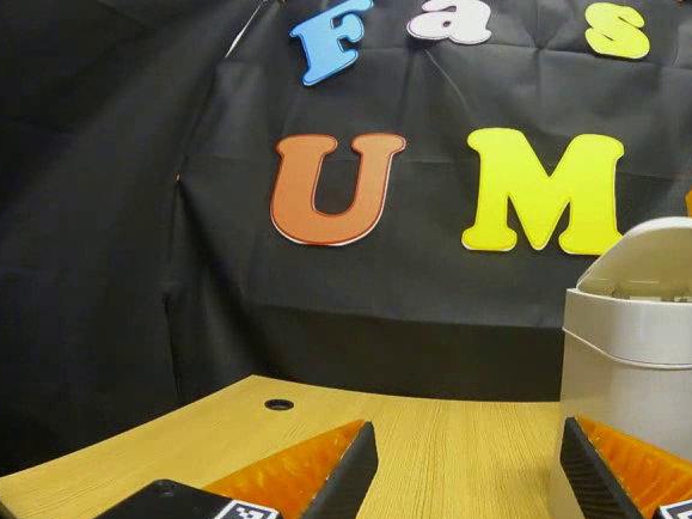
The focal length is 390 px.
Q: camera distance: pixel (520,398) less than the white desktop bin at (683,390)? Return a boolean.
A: False
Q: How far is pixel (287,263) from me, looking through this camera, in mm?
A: 768 millimeters.
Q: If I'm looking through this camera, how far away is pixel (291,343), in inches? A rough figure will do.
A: 30 inches.
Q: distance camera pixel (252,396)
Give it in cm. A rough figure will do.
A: 62 centimeters.
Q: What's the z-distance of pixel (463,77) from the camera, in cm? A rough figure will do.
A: 71 centimeters.
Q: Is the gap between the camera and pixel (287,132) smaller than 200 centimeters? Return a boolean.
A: True
